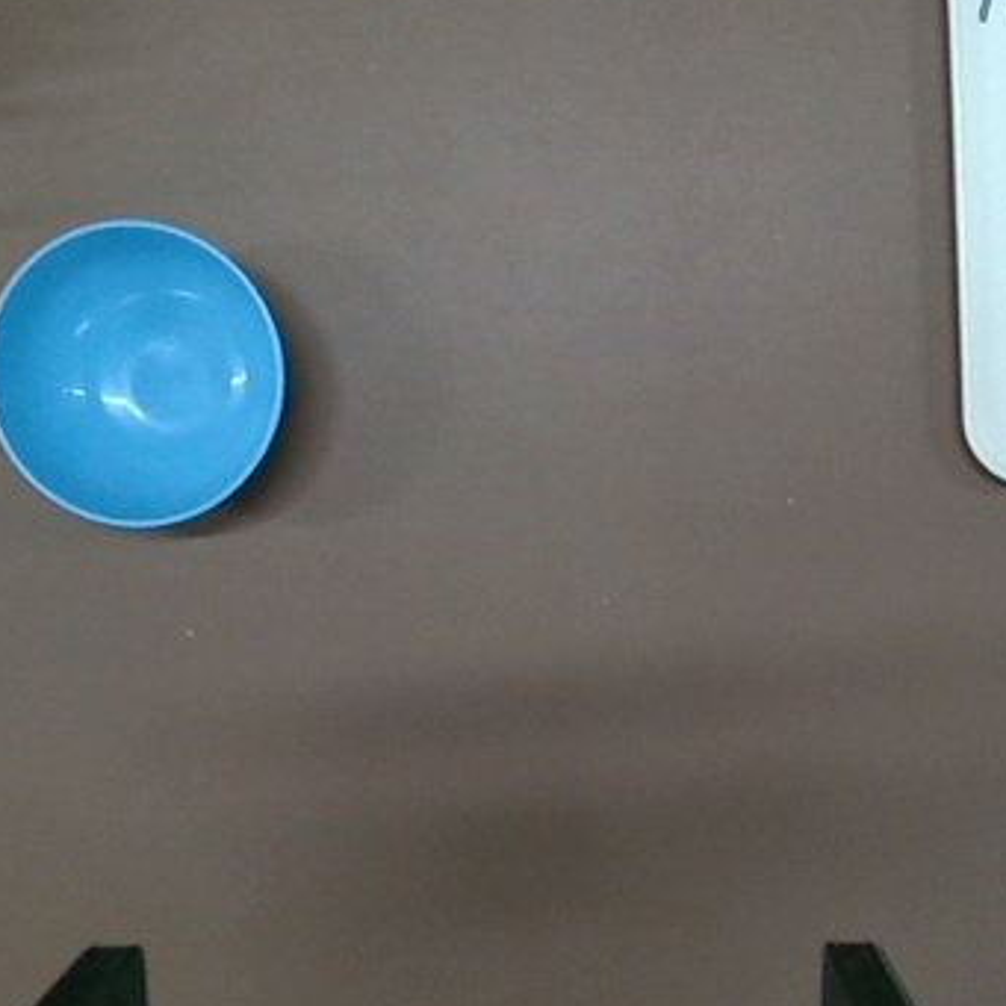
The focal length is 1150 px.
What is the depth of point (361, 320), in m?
0.55
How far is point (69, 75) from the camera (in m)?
0.54
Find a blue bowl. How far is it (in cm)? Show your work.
Position in the image: (134, 352)
Opposite edges: (67, 504), (199, 240)
Size in the image = √((199 − 67)² + (504 − 240)²) = 295 px
Real size ≈ 13.4 cm
Depth = focal length × real size / size in the image = 1150 × 13.4 / 295 = 52.2 cm
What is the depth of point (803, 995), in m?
0.57
